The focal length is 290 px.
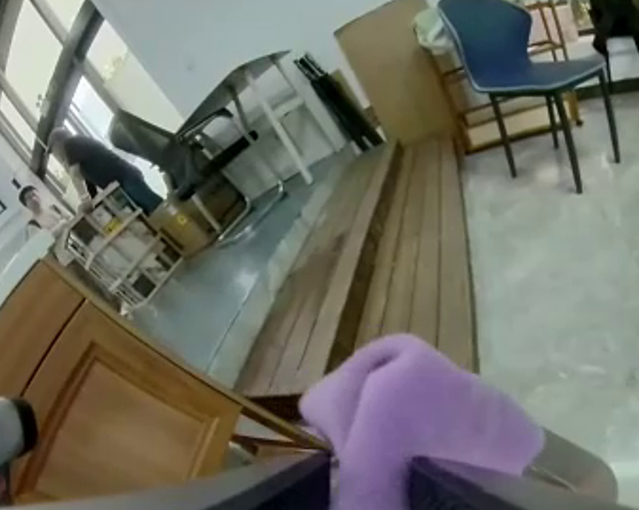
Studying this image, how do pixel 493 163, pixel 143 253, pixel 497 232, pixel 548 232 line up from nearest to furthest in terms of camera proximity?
pixel 548 232, pixel 497 232, pixel 493 163, pixel 143 253

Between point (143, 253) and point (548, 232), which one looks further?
point (143, 253)

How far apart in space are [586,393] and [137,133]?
204.6cm

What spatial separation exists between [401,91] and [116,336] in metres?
2.014

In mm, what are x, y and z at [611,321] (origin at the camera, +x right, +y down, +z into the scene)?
(685, 124, 449)

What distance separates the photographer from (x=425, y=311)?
0.717 meters

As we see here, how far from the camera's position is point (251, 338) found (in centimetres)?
93.6

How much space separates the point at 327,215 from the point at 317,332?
2.492 ft

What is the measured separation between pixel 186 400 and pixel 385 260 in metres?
0.793

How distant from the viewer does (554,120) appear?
3.466ft

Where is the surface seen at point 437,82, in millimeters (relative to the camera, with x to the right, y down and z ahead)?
(688, -1127, 1641)

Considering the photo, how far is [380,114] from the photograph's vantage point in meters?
1.916

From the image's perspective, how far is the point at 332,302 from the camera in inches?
32.80

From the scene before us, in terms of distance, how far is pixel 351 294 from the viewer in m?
0.841

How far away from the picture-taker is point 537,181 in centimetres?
99.9

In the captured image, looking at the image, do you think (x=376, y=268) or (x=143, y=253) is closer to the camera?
(x=376, y=268)

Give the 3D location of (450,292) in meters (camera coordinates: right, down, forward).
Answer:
(0.354, 0.095, 0.717)

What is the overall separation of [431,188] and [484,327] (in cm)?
76.2

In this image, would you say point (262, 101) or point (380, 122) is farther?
point (380, 122)

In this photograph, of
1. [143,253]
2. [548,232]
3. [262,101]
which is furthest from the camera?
[143,253]

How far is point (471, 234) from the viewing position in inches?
38.50

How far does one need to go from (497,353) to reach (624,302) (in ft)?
1.203

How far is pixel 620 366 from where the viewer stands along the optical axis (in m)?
0.368
